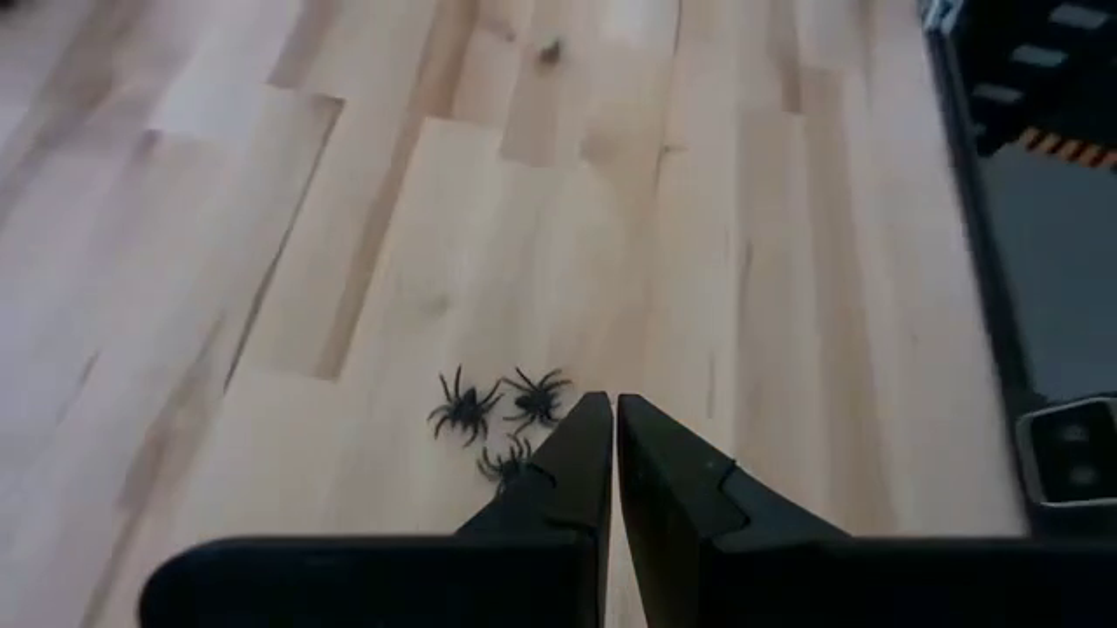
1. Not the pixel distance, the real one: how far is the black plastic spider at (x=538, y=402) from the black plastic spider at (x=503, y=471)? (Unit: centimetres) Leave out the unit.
3.4
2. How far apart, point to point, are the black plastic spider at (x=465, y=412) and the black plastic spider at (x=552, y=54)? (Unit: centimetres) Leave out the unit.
22.5
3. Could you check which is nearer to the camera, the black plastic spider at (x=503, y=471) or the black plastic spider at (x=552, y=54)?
black plastic spider at (x=503, y=471)
